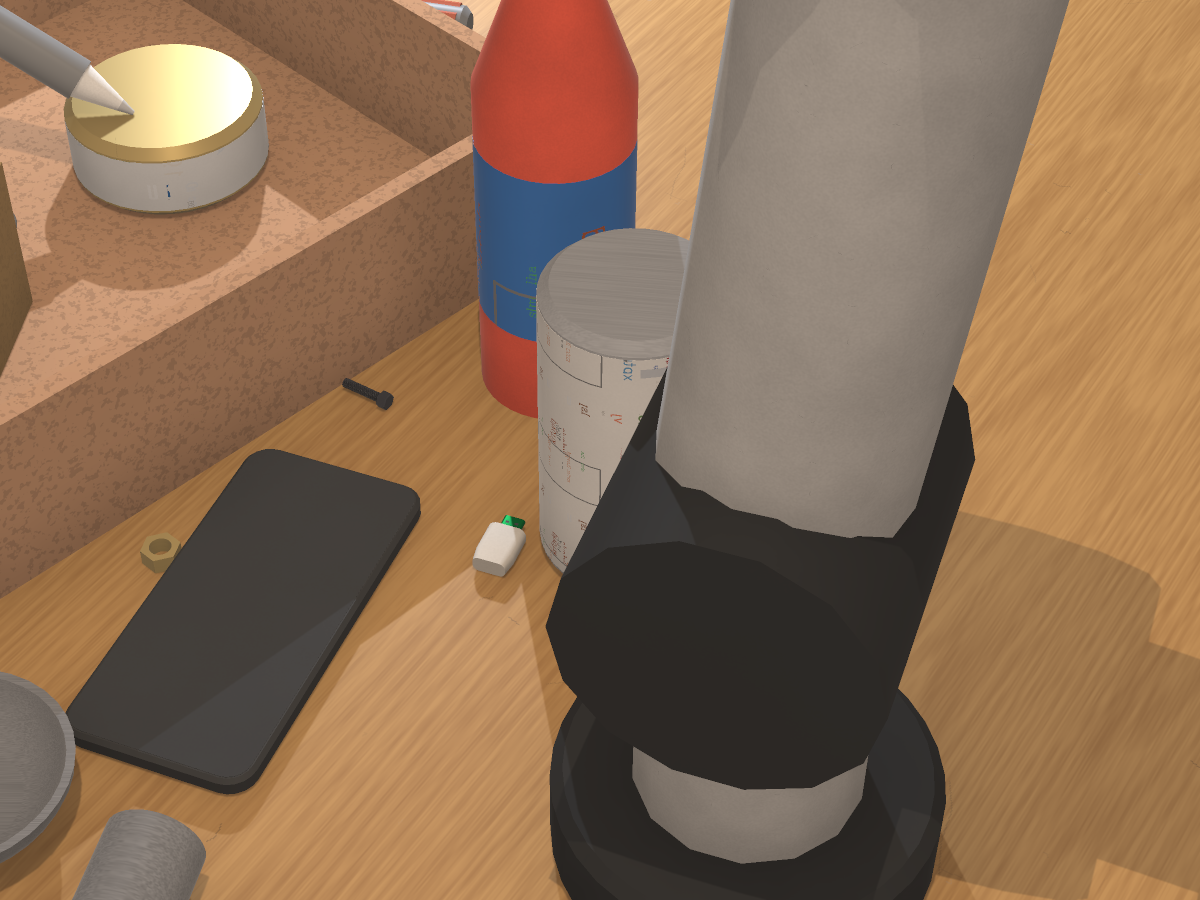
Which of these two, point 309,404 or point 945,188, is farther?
point 309,404

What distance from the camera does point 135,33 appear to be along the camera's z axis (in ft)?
3.441

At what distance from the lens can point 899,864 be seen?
2.211 feet

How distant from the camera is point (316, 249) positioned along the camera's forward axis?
0.825m

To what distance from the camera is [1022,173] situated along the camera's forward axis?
98.1 cm

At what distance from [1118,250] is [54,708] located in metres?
0.484

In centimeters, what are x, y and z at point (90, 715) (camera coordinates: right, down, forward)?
(-17.2, 8.9, 74.7)

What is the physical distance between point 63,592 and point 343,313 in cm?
15.2

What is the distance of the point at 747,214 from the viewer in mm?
511

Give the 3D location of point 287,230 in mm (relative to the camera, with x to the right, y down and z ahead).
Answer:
(-133, -93, 943)

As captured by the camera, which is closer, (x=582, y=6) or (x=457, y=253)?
(x=582, y=6)

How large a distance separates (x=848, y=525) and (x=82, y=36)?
0.606 metres

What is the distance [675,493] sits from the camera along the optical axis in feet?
1.902

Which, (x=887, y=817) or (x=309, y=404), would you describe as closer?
(x=887, y=817)

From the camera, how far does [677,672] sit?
59.8cm

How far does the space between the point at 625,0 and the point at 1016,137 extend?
1.982ft

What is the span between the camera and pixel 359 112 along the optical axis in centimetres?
100.5
